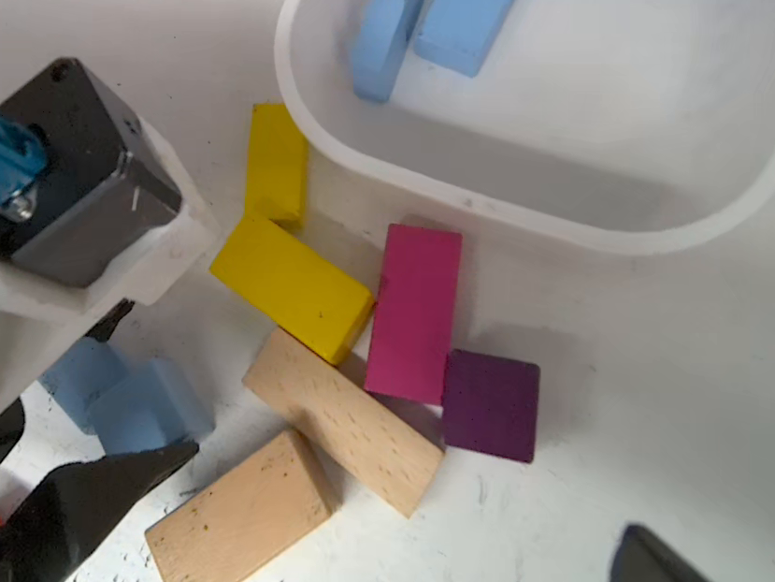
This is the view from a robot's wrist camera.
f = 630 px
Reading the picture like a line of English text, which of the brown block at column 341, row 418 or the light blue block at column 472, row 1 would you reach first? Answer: the brown block
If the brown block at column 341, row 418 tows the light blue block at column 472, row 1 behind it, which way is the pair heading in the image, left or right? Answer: left
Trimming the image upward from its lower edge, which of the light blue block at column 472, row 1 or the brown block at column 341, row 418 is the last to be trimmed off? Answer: the light blue block
